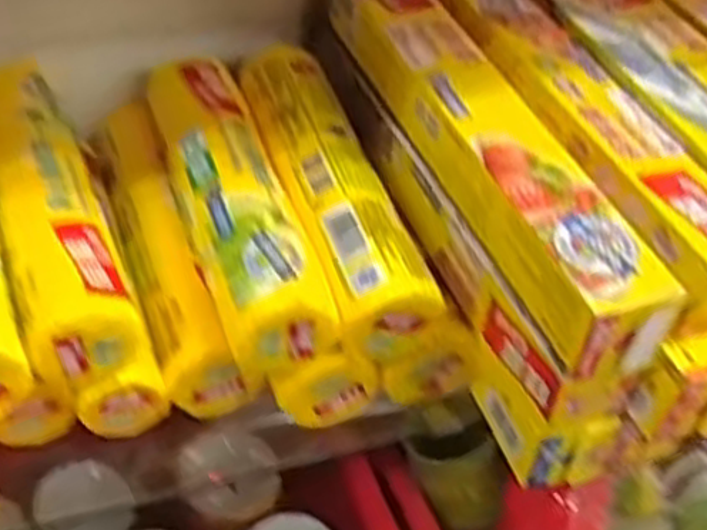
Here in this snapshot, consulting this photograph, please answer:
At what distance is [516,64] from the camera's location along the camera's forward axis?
1.809 feet

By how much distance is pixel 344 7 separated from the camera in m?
0.605

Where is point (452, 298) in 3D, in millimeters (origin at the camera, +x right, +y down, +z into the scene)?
(54, 19, 554)

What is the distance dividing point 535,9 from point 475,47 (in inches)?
2.65

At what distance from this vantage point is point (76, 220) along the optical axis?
485 millimetres

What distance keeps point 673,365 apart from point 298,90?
25.8 cm

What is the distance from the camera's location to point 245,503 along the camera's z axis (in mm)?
830

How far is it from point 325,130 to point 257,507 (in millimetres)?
404

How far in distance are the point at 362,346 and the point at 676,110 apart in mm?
221

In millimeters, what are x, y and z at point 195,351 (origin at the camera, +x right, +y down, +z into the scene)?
(-82, 45, 496)

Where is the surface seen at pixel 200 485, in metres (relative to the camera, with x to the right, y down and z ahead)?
(-0.132, 0.187, 0.815)

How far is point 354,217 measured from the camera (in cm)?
50.6

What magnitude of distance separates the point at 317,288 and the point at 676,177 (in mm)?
187

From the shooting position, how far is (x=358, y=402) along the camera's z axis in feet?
1.710

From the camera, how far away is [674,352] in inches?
18.55

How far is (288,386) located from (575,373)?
147mm

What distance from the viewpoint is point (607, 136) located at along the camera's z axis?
0.510 meters

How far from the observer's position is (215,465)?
823 millimetres
